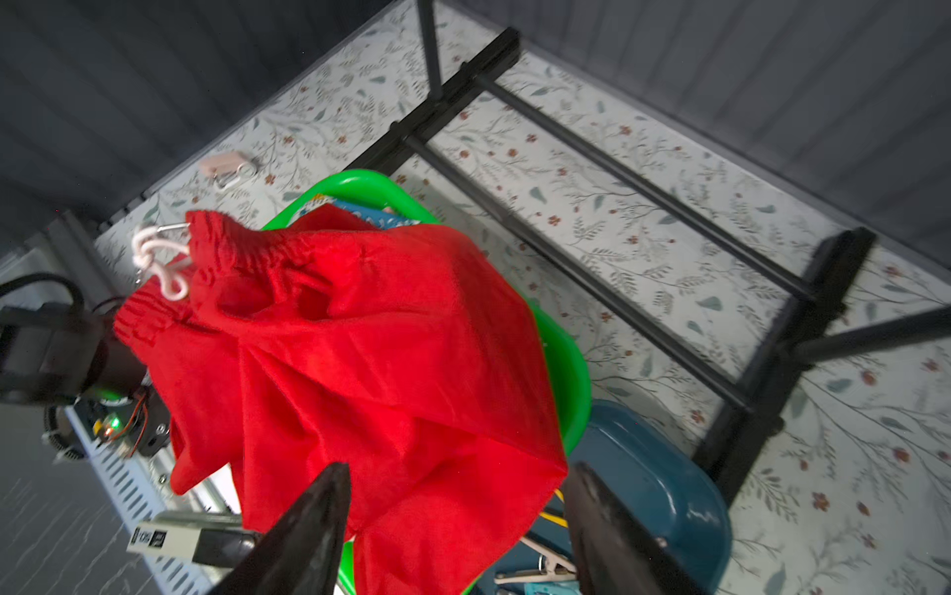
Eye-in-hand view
> Where would you grab the white drawstring, its left or right side, to pull it in toward the middle of the image?
Right.
> If you stood opposite the camera facing the lens, which side is the garment rack at (x=794, y=345) on, left or right?
Left.
